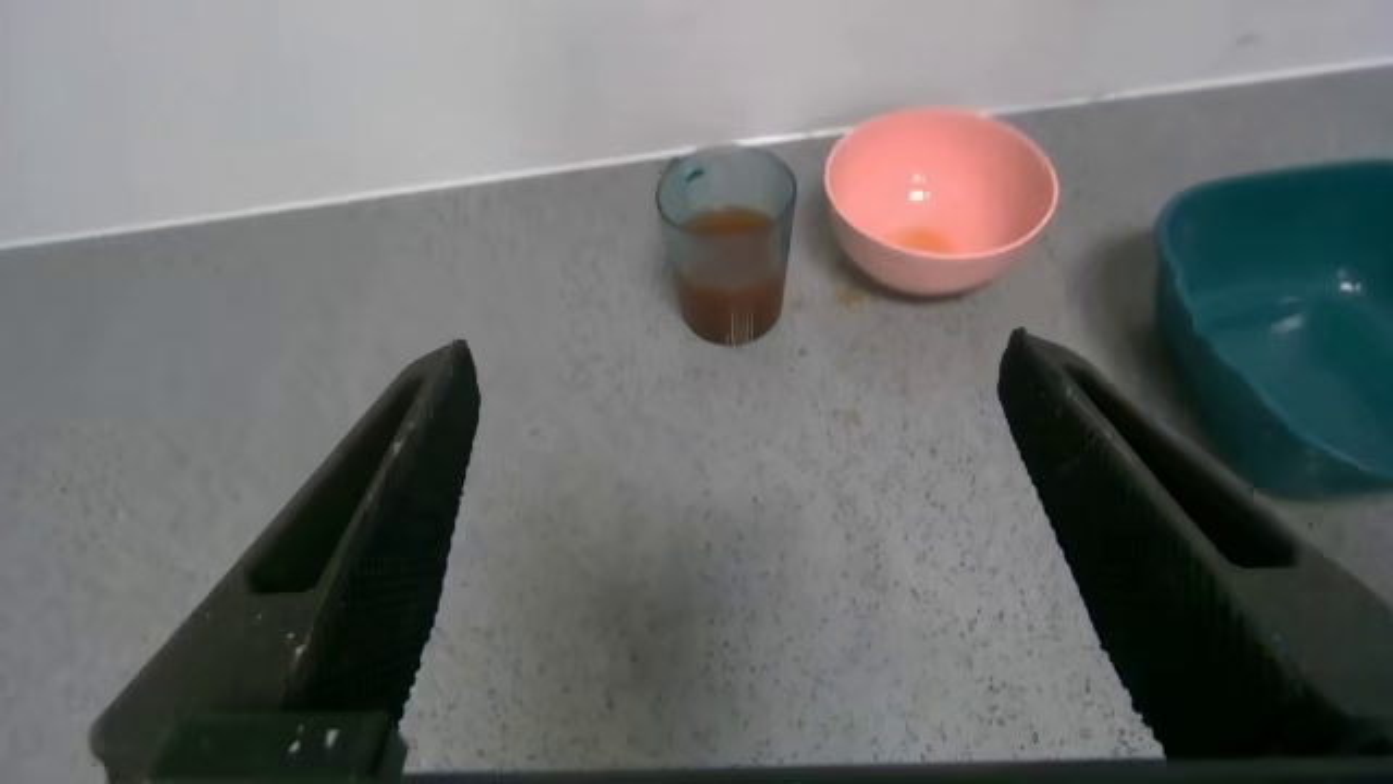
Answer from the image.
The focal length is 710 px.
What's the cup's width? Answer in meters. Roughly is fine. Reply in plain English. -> To grasp the cup, the gripper must open about 0.08 meters.
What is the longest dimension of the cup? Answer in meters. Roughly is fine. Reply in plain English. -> The true length of the cup, not its pixel size, is 0.13 meters.
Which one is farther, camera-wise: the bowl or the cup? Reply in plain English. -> Of the bowl and the cup, the more remote from the camera is the bowl.
